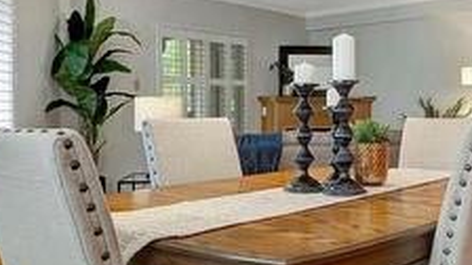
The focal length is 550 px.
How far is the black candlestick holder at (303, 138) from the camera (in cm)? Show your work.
Edge pixels: (304, 83), (304, 193)
Physical size ~ 35.9 cm
Size in the image = 193 - 83 = 110 px
Depth = focal length * physical size / size in the image = 550 * 35.9 / 110 = 179.5 cm
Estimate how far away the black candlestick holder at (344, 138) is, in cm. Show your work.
Edge pixels: (344, 79), (344, 196)
Physical size ~ 37.5 cm
Size in the image = 196 - 79 = 117 px
Depth = focal length * physical size / size in the image = 550 * 37.5 / 117 = 176.3 cm
